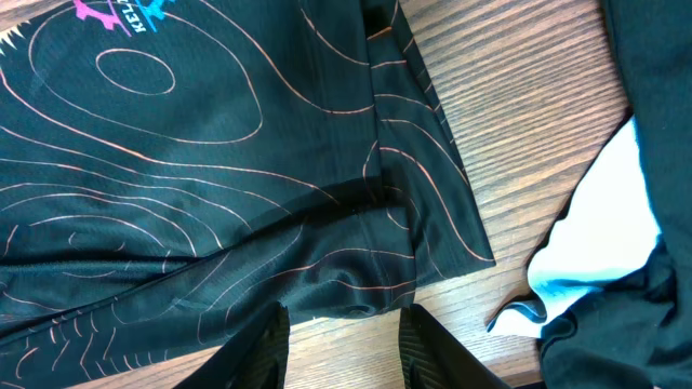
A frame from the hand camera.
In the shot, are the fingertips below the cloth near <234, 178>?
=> Yes
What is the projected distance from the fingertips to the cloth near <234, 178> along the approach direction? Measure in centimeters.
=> Approximately 6.9 cm
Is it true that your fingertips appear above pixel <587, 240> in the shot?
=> No
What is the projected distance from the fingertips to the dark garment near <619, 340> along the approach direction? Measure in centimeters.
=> Approximately 8.4 cm
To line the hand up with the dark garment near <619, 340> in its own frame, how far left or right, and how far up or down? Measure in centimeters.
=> 16.7 cm right / 9.8 cm down
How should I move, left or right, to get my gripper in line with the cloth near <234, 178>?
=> Left
